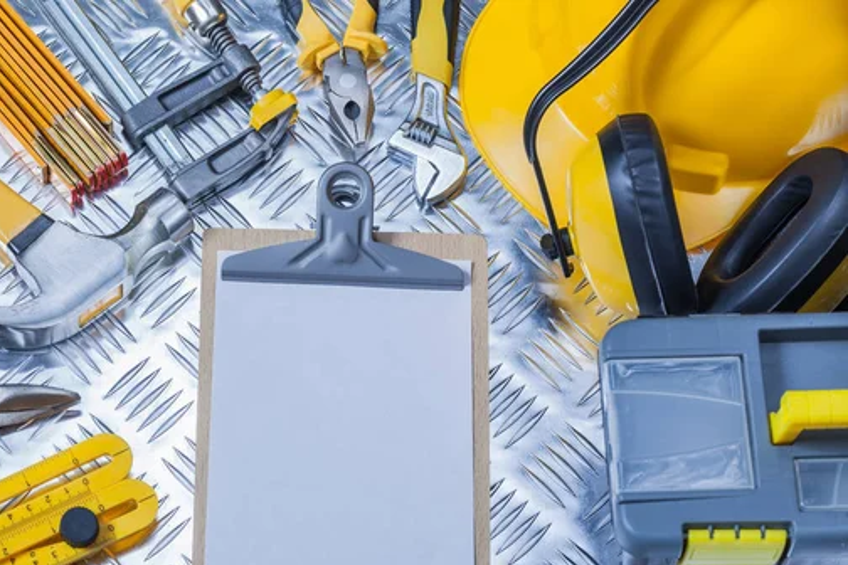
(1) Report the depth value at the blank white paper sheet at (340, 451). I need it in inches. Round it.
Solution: 42
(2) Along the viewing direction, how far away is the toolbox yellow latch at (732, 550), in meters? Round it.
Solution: 0.97
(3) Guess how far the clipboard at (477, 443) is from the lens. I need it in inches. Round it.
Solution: 42
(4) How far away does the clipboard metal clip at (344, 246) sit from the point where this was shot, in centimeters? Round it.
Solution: 108
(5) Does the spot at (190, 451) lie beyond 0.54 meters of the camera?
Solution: yes
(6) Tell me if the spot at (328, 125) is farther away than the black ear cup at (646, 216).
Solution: yes
